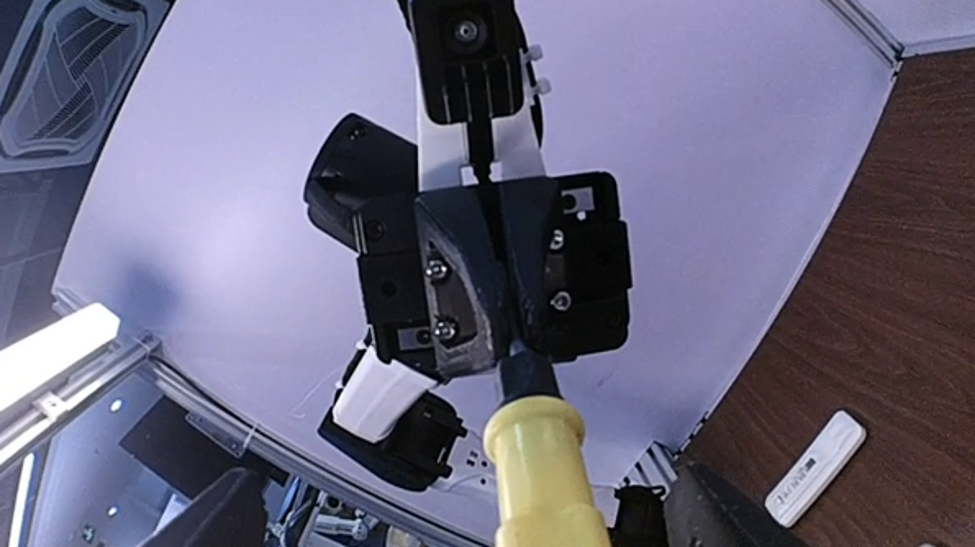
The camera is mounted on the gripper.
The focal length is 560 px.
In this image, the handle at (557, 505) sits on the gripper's right.
